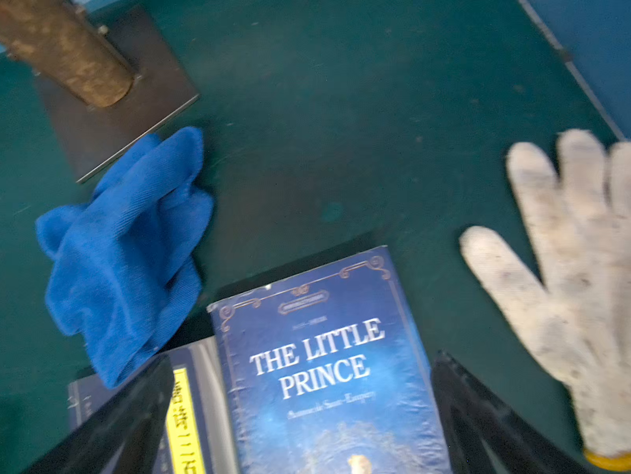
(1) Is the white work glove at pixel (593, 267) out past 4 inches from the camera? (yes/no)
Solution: yes
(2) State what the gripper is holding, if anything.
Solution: Nothing; its jaws are open
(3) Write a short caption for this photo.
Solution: Books, blue cloth and glove on a green surface
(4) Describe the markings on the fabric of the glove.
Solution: Dark, dirty smudges
